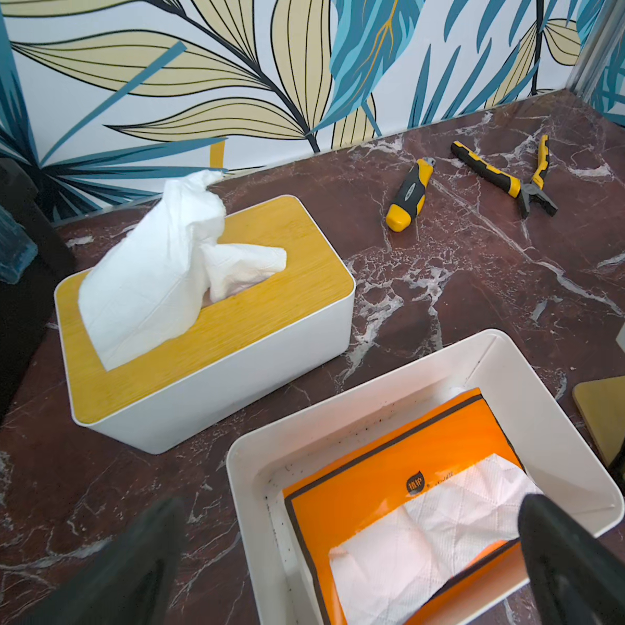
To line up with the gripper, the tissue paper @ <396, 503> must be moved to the left in this image.
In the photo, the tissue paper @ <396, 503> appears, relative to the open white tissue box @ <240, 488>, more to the right.
